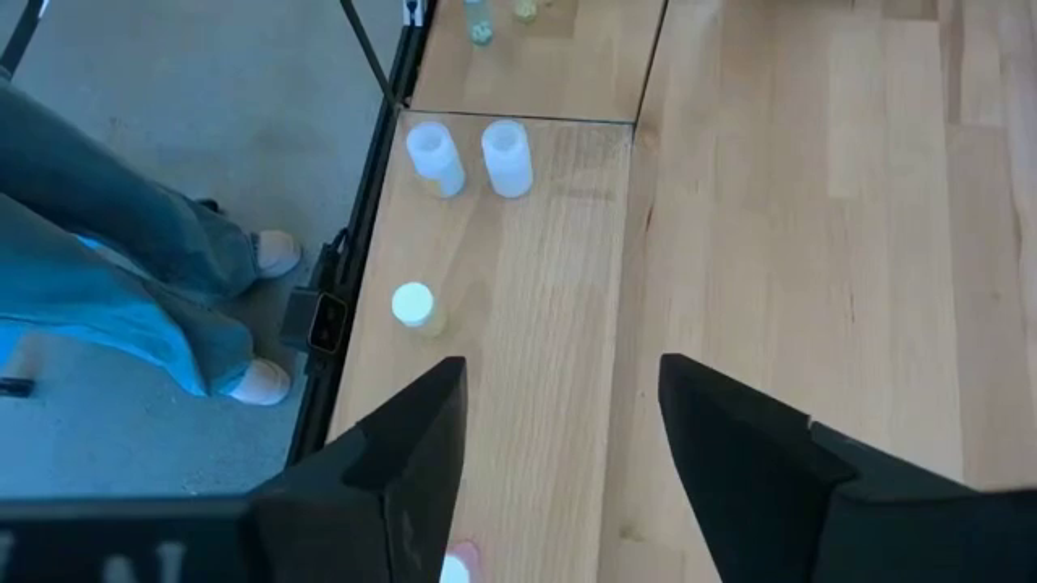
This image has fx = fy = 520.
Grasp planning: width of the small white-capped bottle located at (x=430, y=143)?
3.1 centimeters.
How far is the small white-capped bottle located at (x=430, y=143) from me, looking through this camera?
36.5 centimeters.
